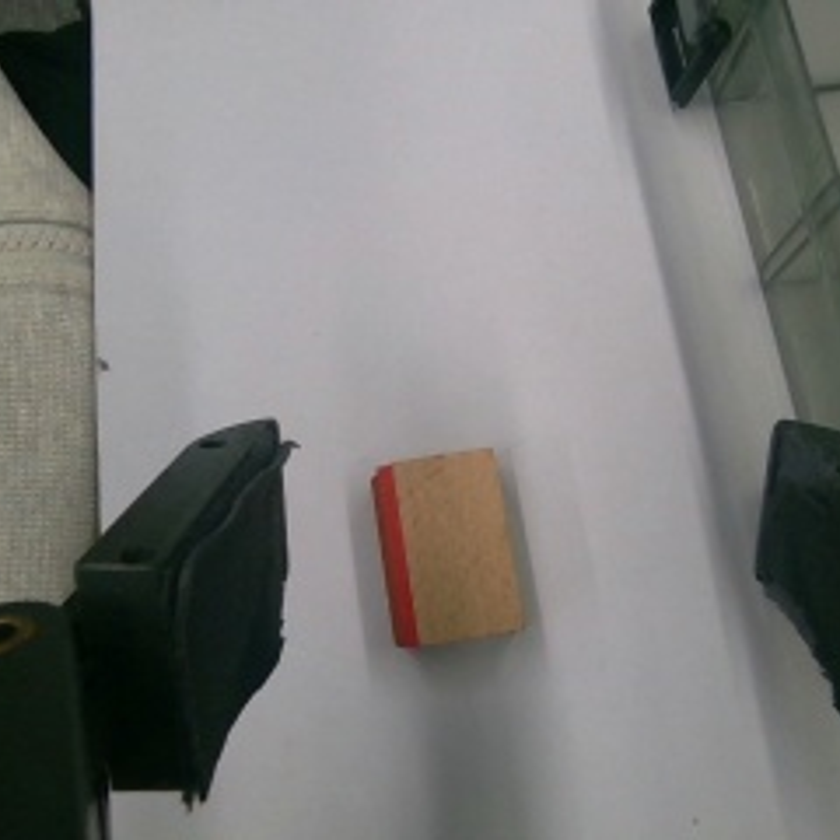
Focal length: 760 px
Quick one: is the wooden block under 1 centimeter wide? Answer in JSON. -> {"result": false}
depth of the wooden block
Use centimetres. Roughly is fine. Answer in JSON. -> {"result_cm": 15}
